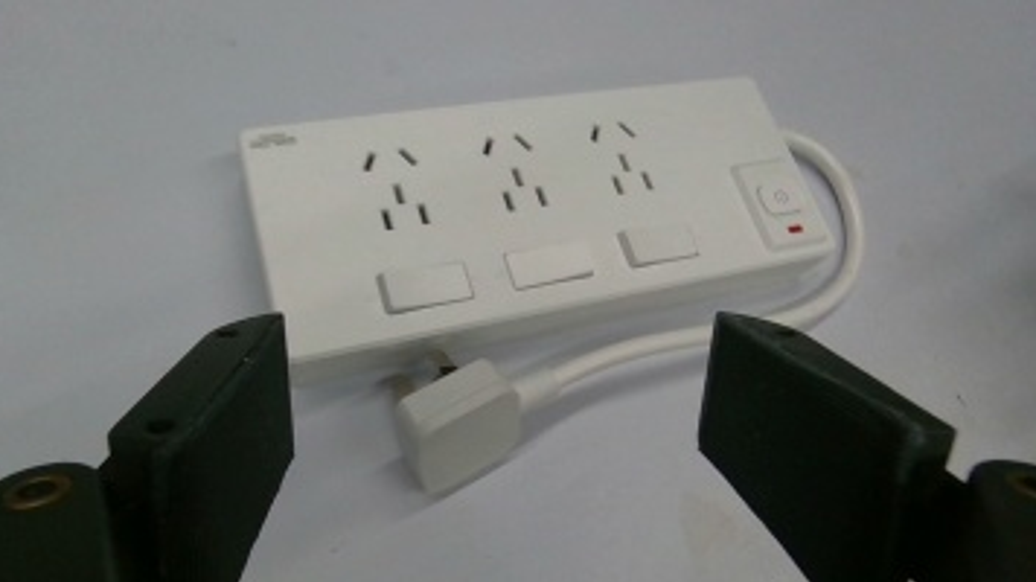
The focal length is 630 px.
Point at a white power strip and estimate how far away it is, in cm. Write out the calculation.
Position in the image: (525, 219)
Edge pixels: (517, 99), (563, 325)
Apparent size = sqrt((563 - 517)^2 + (325 - 99)^2) = 231 px
Actual size: about 8.7 cm
Distance from the camera = focal length * actual size / apparent size = 630 * 8.7 / 231 = 23.7 cm
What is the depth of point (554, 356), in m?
0.232
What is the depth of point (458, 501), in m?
0.208
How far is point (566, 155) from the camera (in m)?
0.231
